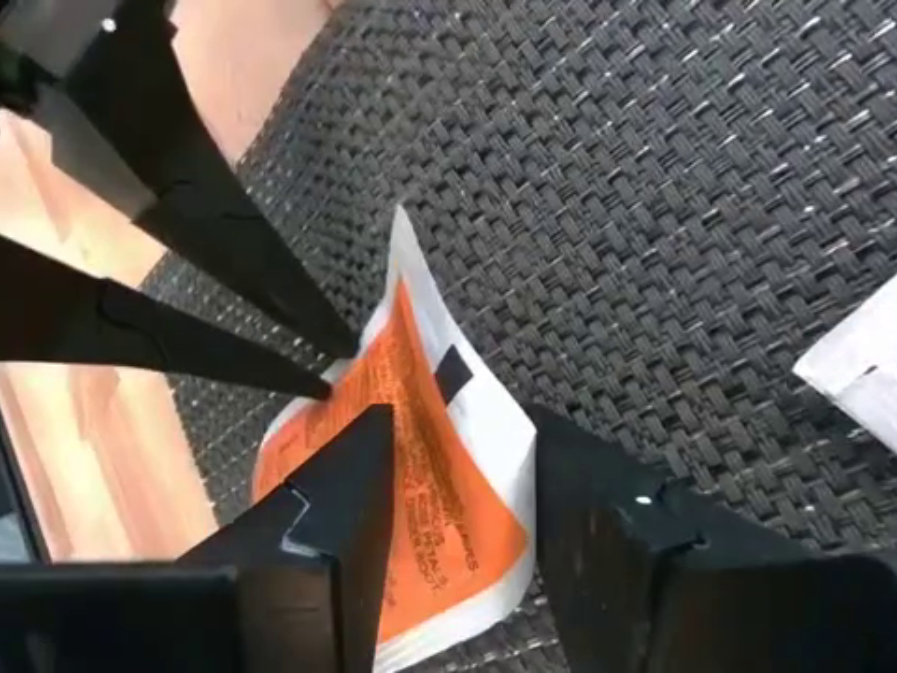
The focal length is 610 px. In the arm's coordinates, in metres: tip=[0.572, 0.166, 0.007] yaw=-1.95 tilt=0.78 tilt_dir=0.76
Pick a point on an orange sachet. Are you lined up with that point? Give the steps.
Orange sachet: pixel (410, 470)
Spot straight below the gripper: (467, 436)
Gap right in the picture ≈ -0.011 m
Gap up in the picture ≈ -0.008 m
Picture right, in the arm's axes = (cos(yaw), sin(yaw)) = (cos(-1.95), sin(-1.95)) = (-0.370, -0.929)
Picture up, in the arm's axes = (-sin(yaw), cos(yaw)) = (0.929, -0.370)
Move = gap right · picture right + gap up · picture up = -0.011 · (-0.370, -0.929) + (-0.008) · (0.929, -0.370) = (-0.003, 0.013) m
Target = tip + move = (0.572, 0.166) + (-0.003, 0.013) = (0.569, 0.179) m
Length of the move = √((-0.003)² + 0.013²) = 0.013 m
Lined up (within 0.02 m)? 0.013 < 0.02, so yes
